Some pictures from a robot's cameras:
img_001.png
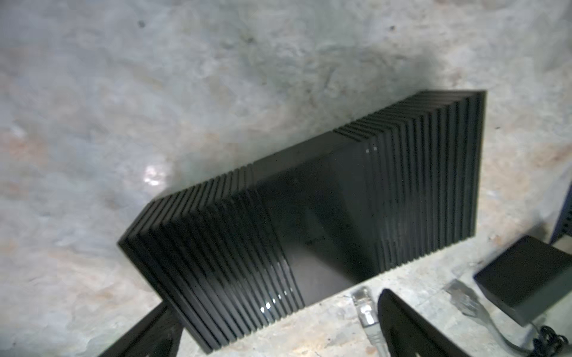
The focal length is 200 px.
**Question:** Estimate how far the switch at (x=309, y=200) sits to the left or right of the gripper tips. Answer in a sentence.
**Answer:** To line the gripper up with the switch at (x=309, y=200), it needs to move 1.1 centimetres to the right.

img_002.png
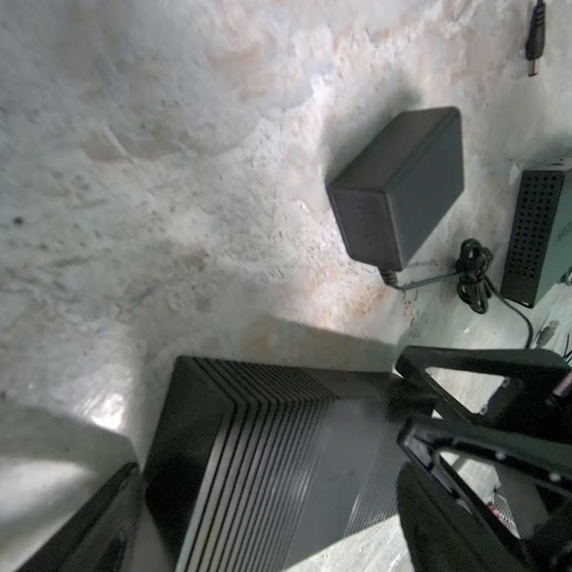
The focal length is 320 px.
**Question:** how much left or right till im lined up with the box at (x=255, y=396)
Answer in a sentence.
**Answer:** The side-to-side move that centers the gripper on the box at (x=255, y=396) is 0.3 centimetres to the left.

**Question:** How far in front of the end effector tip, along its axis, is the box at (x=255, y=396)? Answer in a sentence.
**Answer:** Ignoring sideways offset, the box at (x=255, y=396) is ahead of the fingertips along the gripper's axis by 0.5 centimetres.

